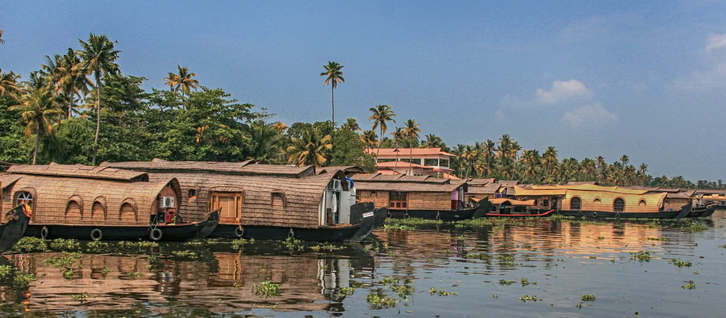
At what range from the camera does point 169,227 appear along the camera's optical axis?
25.6 meters

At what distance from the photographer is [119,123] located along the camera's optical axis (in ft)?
176

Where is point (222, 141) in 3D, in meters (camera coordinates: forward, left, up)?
(53.25, 10.80, 1.37)

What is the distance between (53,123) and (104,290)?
123 ft

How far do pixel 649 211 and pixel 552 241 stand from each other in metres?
25.5

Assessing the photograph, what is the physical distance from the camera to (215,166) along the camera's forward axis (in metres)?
31.1

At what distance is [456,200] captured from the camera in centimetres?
4900

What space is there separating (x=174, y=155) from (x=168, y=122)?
3114mm

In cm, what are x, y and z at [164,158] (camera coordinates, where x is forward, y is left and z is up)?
(5033, 1438, 5)

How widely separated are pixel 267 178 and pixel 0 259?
10933 millimetres

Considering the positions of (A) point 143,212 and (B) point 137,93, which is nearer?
(A) point 143,212

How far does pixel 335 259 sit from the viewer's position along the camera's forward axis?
22598 millimetres

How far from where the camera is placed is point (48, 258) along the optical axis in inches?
827

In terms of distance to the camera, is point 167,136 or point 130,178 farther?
point 167,136

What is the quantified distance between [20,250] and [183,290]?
33.9 ft

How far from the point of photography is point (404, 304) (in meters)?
14.7

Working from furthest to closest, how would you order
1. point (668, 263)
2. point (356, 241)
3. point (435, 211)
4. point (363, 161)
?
1. point (363, 161)
2. point (435, 211)
3. point (356, 241)
4. point (668, 263)

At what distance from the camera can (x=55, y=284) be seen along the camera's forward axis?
16.1 meters

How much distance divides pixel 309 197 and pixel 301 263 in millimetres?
6539

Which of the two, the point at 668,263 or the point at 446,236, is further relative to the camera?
the point at 446,236

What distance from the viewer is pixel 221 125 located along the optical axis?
52.4 metres

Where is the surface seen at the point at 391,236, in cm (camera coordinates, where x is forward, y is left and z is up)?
(3268, -136, -372)

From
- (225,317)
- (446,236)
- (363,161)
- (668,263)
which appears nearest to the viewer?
(225,317)
